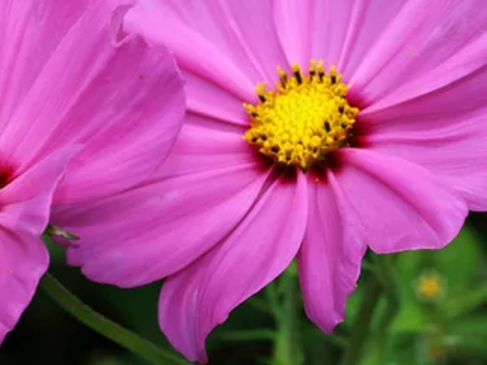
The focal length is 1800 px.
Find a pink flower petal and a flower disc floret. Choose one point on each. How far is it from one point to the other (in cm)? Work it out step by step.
Pink flower petal: pixel (36, 5), depth ≈ 25.3 cm
Flower disc floret: pixel (302, 116), depth ≈ 26.7 cm
Gap across the image ≈ 4.2 cm
Depth gap = 26.7 − 25.3 = 1.4 cm
Distance = √(gap across the image² + depth gap²) = √(4.2² + 1.4²) = 4.4 cm
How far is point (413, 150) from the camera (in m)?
0.256
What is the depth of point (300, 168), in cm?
26.5
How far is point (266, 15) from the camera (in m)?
0.278
